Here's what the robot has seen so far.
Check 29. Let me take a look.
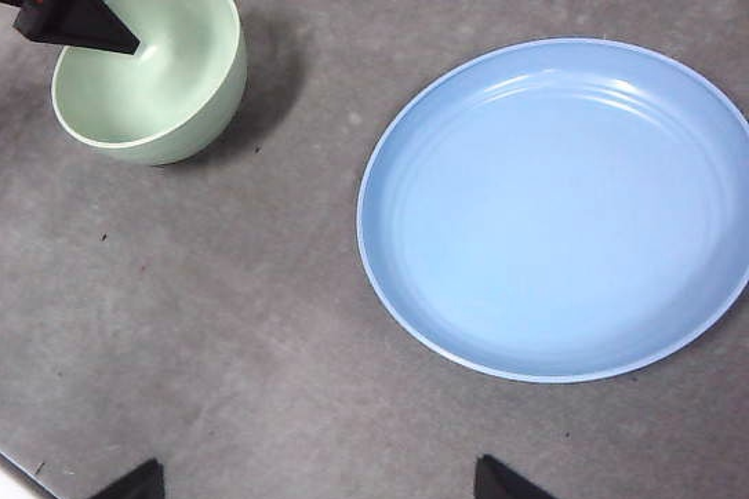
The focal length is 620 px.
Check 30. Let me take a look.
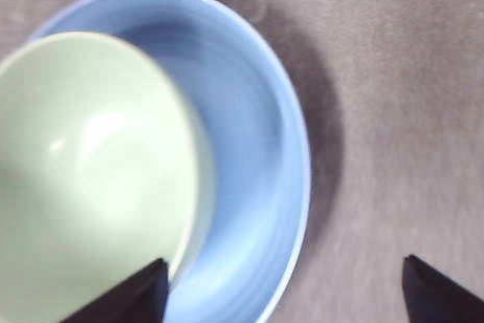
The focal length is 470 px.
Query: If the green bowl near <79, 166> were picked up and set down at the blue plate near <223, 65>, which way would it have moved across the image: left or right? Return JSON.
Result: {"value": "right"}
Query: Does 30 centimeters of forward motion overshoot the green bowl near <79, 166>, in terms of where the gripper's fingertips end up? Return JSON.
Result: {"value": true}
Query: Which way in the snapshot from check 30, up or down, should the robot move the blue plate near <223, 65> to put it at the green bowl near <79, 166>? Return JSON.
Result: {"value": "down"}
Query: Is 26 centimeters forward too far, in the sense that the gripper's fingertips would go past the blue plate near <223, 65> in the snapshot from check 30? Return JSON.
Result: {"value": true}
